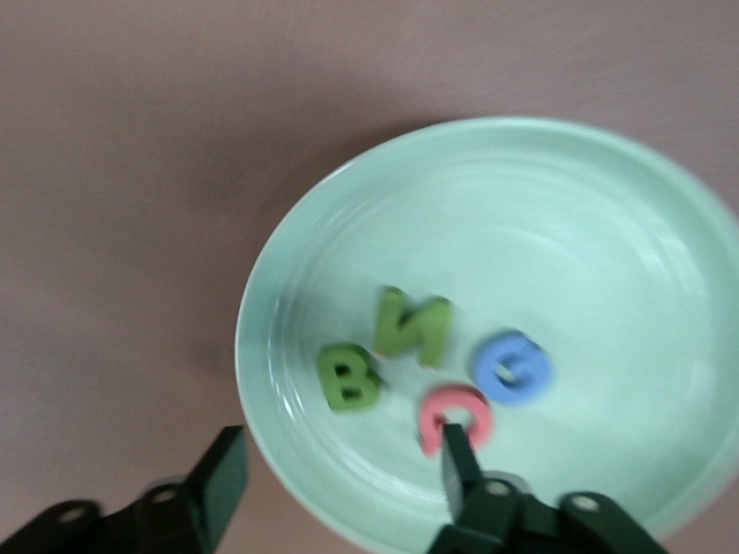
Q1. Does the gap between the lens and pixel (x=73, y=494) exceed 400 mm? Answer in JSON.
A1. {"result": false}

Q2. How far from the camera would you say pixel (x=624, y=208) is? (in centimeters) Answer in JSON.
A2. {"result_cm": 16.1}

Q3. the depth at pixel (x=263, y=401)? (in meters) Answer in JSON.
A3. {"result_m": 0.194}

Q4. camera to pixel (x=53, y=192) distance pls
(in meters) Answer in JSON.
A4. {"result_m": 0.190}

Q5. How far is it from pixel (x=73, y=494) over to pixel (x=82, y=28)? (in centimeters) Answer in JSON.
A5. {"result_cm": 23.9}

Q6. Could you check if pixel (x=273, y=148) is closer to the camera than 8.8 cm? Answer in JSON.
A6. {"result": false}

